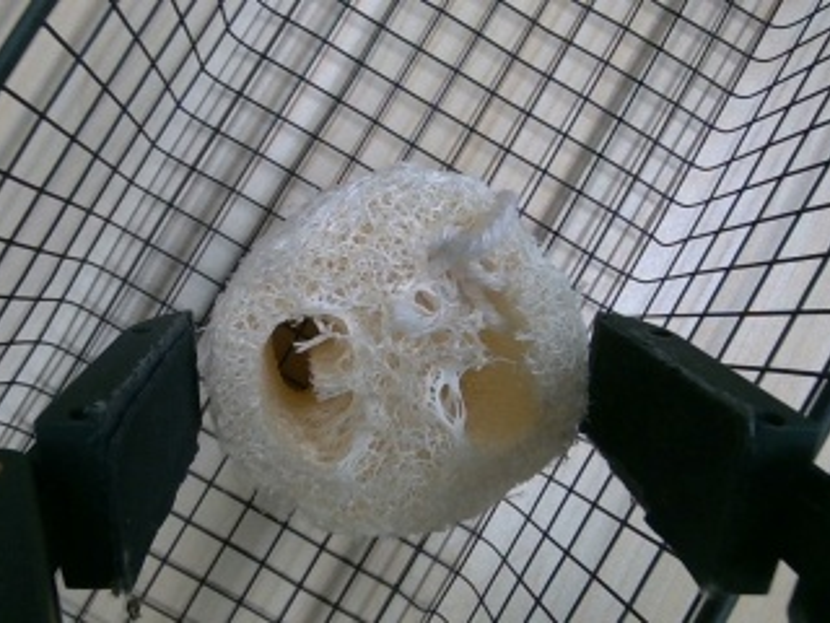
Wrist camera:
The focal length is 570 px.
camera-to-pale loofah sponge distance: 85 millimetres
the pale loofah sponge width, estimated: 54 millimetres
